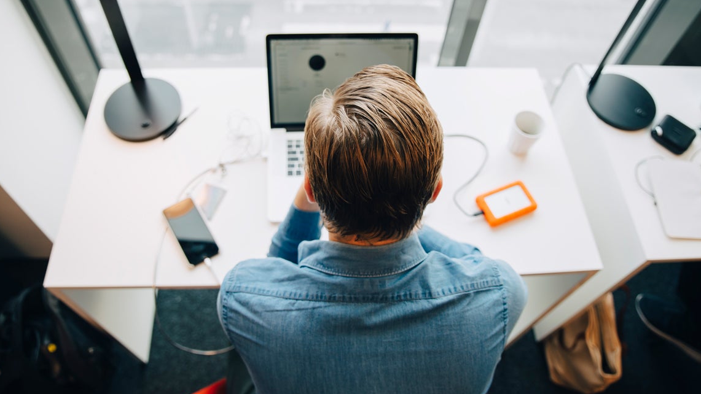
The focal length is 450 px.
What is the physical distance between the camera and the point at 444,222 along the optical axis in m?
1.15

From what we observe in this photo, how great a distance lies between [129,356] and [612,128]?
1776mm

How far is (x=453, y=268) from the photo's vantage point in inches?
29.5

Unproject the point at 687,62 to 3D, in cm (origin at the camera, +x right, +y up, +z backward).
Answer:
(131, 52, -174)

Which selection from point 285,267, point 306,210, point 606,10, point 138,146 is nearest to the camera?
point 285,267

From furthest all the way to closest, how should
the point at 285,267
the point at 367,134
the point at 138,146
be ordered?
the point at 138,146, the point at 285,267, the point at 367,134

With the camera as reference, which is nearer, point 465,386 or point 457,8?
point 465,386

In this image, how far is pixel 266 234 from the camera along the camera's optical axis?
1117mm

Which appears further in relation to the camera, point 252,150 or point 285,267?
point 252,150

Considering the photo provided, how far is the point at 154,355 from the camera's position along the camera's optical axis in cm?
162

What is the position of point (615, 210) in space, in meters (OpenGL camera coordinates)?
(0.75, -0.04, -1.26)

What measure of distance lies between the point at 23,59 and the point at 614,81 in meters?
1.92

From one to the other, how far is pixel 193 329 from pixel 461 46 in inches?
59.8

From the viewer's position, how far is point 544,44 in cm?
219

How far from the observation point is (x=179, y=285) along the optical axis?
3.42 feet

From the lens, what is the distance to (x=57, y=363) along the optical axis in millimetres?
1358

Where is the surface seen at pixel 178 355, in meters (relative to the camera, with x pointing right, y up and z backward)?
(-0.62, -0.57, -1.62)

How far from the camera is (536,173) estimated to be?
49.0 inches

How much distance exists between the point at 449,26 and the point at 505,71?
1.58ft

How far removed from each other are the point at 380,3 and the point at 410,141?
5.63 ft

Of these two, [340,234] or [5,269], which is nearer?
[340,234]

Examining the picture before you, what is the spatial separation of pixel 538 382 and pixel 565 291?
54 centimetres

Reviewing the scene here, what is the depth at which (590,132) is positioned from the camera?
1374 mm
